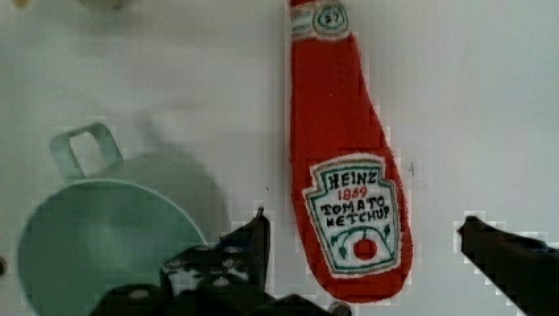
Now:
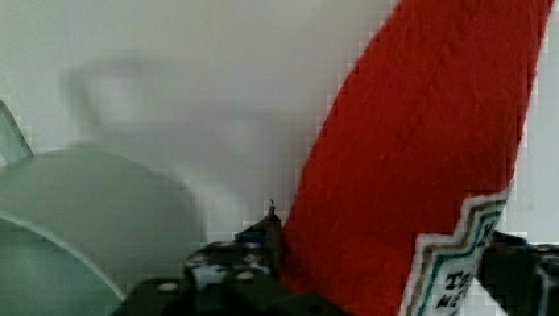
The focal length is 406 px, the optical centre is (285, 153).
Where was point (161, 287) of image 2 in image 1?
on the gripper
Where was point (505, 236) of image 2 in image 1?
on the gripper
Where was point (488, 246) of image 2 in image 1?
on the gripper
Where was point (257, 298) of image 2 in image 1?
on the gripper
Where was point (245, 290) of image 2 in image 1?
on the gripper
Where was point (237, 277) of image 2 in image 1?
on the gripper
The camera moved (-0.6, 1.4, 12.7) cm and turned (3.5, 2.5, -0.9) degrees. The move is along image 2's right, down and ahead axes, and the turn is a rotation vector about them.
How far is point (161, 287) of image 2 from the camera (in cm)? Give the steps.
In image 1: it moves with the camera, so can't triangulate
Estimated depth ≈ 10.0 cm
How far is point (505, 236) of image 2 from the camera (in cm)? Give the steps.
In image 1: it moves with the camera, so can't triangulate
Estimated depth ≈ 13.7 cm
